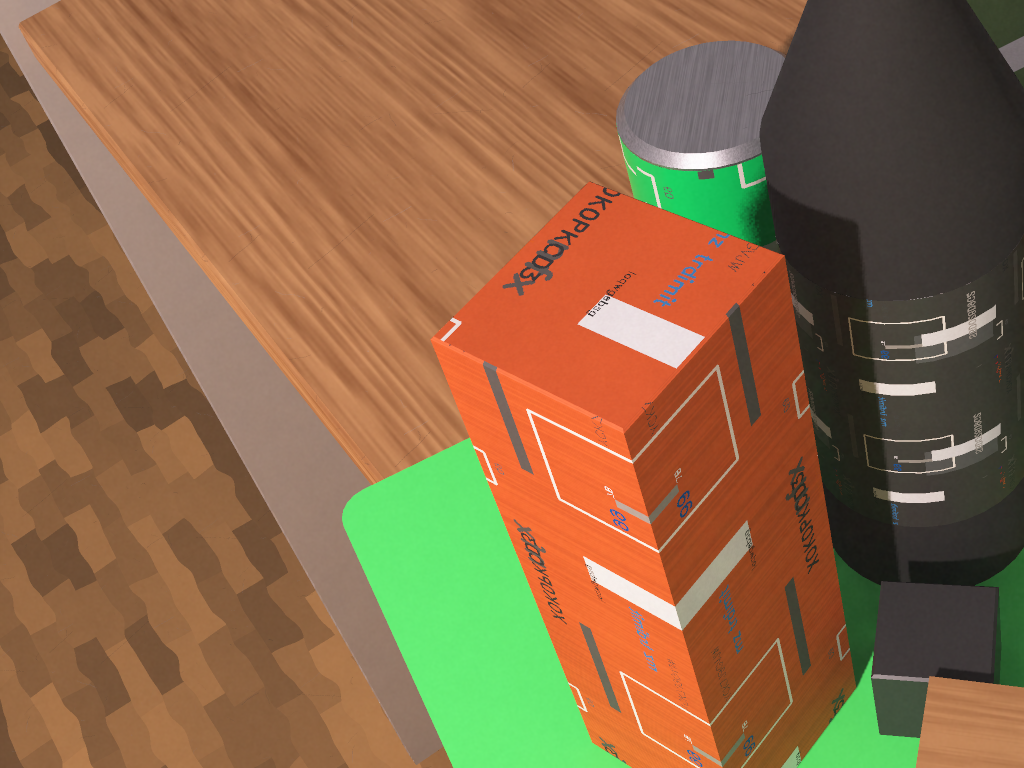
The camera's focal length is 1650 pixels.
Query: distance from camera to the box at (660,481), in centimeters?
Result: 41.3 centimeters
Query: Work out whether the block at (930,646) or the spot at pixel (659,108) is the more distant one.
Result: The spot at pixel (659,108)
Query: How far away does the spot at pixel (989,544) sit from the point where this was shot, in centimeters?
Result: 57.0 centimeters
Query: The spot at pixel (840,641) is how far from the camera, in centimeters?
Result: 54.1 centimeters
